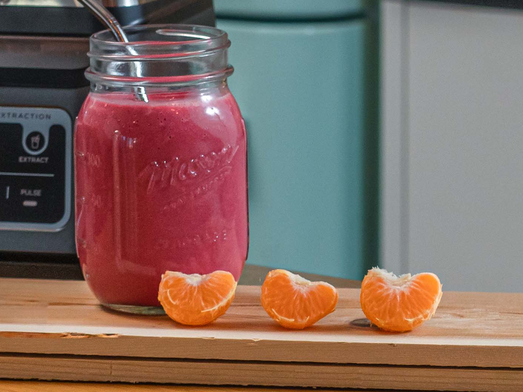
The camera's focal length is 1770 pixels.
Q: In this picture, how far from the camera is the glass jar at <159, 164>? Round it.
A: From the look of it, the glass jar at <159, 164> is 0.79 m from the camera.
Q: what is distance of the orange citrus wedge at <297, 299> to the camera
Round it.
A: From where the picture was taken, the orange citrus wedge at <297, 299> is about 0.77 m away.
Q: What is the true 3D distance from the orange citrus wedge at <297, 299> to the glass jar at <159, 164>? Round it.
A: Measured point to point, the orange citrus wedge at <297, 299> and the glass jar at <159, 164> are 0.09 m apart.
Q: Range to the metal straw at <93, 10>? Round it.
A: Along the camera's viewing axis, the metal straw at <93, 10> is 0.84 m out.
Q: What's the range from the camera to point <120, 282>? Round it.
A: The camera sees point <120, 282> at a depth of 0.80 m.
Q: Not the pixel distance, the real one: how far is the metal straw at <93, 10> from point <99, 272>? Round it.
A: The direct distance between the metal straw at <93, 10> and point <99, 272> works out to 0.13 m.
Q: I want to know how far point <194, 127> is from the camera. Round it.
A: Point <194, 127> is at a depth of 0.79 m.
